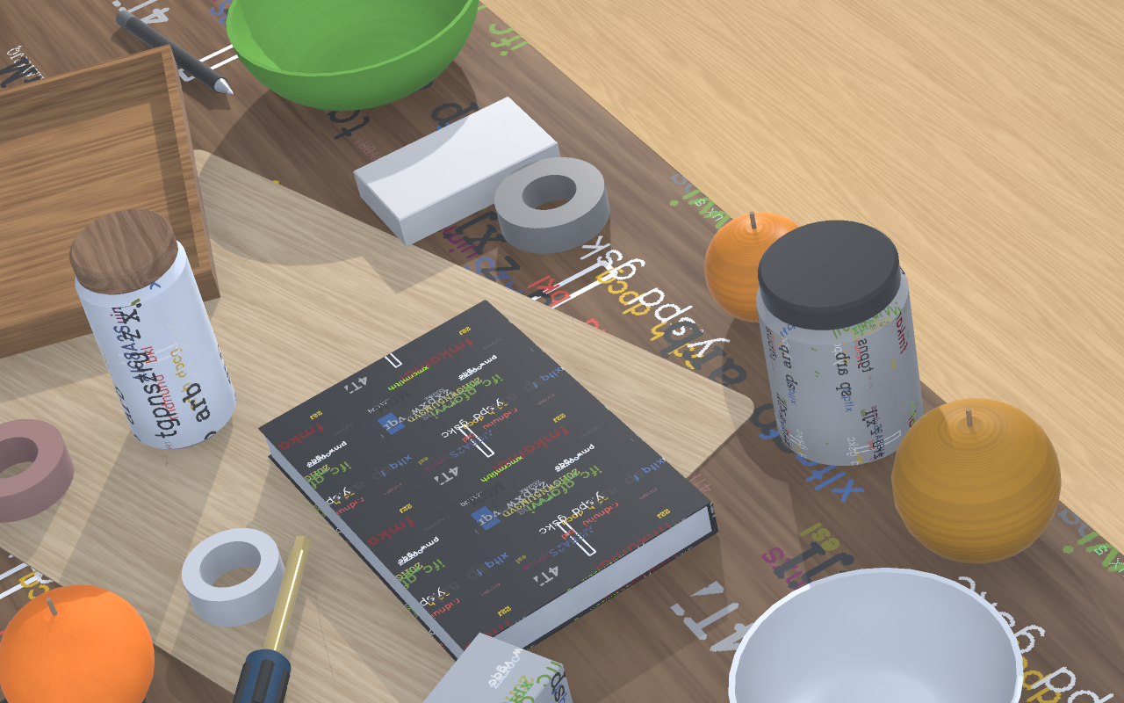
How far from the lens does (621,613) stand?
4.256 feet

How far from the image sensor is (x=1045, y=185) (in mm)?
2634

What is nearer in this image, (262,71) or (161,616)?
(161,616)

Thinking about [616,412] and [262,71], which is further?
[262,71]

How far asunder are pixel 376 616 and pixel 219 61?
0.527 meters

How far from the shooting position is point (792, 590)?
1288 millimetres

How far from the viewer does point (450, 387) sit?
140.8 centimetres

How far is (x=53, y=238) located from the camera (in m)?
1.603

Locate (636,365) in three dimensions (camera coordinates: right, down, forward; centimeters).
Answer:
(4.0, 0.7, 142.9)

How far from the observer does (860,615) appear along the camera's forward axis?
1.247m

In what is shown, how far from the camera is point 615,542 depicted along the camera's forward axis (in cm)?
130.1

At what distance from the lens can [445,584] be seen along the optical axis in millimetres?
1300

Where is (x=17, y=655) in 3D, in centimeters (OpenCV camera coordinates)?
(-25.9, 14.4, 126.2)

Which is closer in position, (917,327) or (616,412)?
(616,412)

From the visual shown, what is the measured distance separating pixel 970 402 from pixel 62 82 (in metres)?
0.706

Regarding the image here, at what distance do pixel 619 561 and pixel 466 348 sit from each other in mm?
186

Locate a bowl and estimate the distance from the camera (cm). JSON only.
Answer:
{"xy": [348, 47], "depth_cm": 170.1}

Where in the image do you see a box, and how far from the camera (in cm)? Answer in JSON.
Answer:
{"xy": [451, 170], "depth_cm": 155.3}

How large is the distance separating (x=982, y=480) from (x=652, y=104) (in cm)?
165.7
